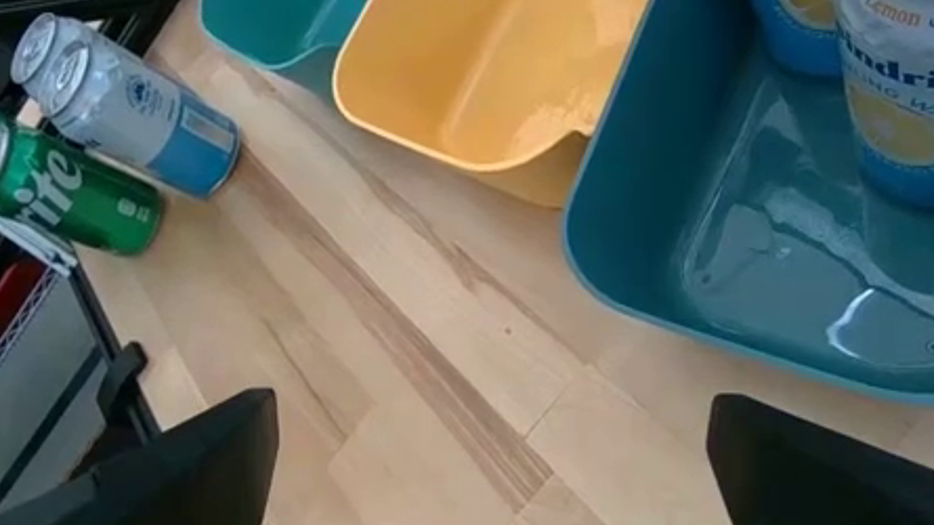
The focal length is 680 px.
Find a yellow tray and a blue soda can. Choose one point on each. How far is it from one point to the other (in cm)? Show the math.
Yellow tray: at (485, 47), depth ≈ 38.6 cm
Blue soda can: at (114, 103), depth ≈ 42.3 cm
Difference across the image ≈ 23.0 cm
Depth difference = 42.3 − 38.6 = 3.7 cm
Total distance = √(difference across the image² + depth difference²) = √(23.0² + 3.7²) = 23.3 cm
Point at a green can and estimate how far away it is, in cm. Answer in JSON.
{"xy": [38, 181], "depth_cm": 45.8}
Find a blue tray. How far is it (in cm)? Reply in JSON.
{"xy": [737, 240], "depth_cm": 28.1}
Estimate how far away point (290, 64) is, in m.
0.360
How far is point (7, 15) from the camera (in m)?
0.556
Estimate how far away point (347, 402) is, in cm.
38.1
